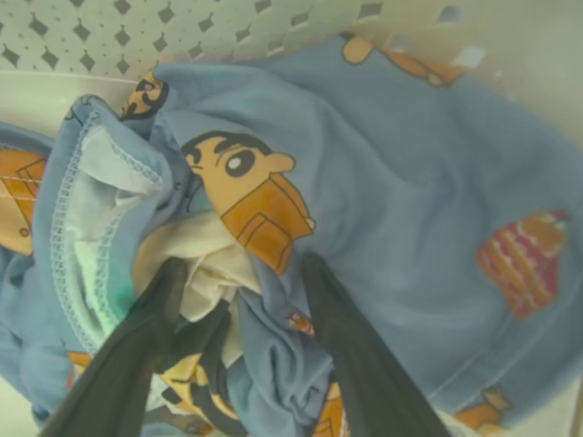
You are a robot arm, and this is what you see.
So how far away from us is the spot at pixel 71,81 in this picture (centimetres)?
10.0
Estimate the real-world distance between the spot at pixel 71,81 and the spot at pixel 37,326. In centimetres, please.
9.3
From the spot at pixel 277,132, how far is the spot at pixel 14,218 (centimetres)?
10.1
So how far away from us is the spot at pixel 277,132 in this picture (centimetres)?
9.0
I'd like the distance from the camera to the spot at pixel 240,158. In centimetres, please.
8.5
Is the spot at pixel 14,218 nearer than 20 cm to the camera or not?
yes
